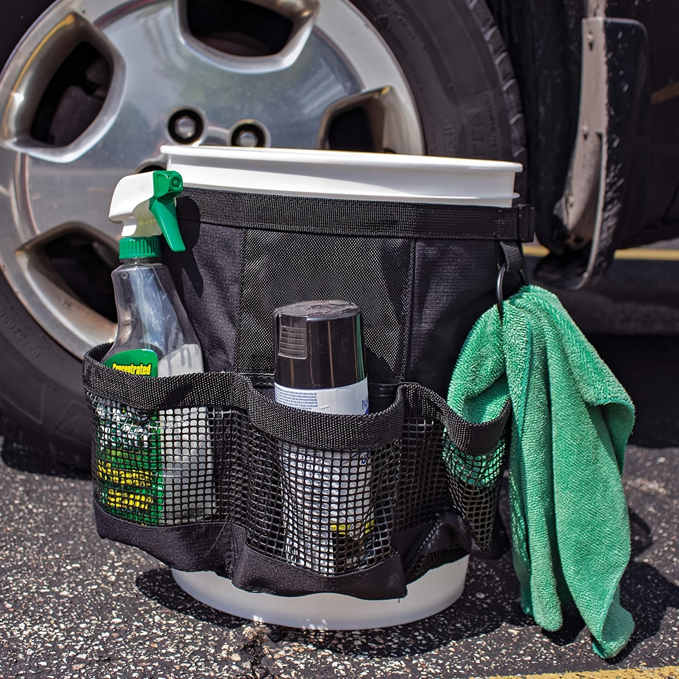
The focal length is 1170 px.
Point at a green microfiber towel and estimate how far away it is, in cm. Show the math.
Position in the image: (557, 459)
Opposite edges: (518, 293), (605, 657)
Span in the image = sqrt((605 - 518)^2 + (657 - 293)^2) = 374 px
Physical span ≈ 29.9 cm
Distance = focal length * physical span / span in the image = 1170 * 29.9 / 374 = 93.5 cm
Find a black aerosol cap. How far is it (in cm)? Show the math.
Position in the image: (318, 345)
Opposite edges: (274, 348), (362, 341)
Span in the image = sqrt((362 - 274)^2 + (348 - 341)^2) = 88 px
Physical span ≈ 6.7 cm
Distance = focal length * physical span / span in the image = 1170 * 6.7 / 88 = 89.1 cm
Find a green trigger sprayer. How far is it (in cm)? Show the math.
Position in the image: (153, 352)
Opposite edges: (145, 173), (164, 523)
Span in the image = sqrt((164 - 145)^2 + (523 - 173)^2) = 351 px
Physical span ≈ 28.2 cm
Distance = focal length * physical span / span in the image = 1170 * 28.2 / 351 = 94.0 cm
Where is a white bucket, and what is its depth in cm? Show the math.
Position in the image: (347, 187)
Opposite edges: (330, 628), (347, 153)
Span in the image = sqrt((347 - 330)^2 + (628 - 153)^2) = 475 px
Physical span ≈ 37.2 cm
Distance = focal length * physical span / span in the image = 1170 * 37.2 / 475 = 91.6 cm
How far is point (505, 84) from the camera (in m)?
1.13
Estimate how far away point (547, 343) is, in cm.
92.9
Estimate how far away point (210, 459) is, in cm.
93.2
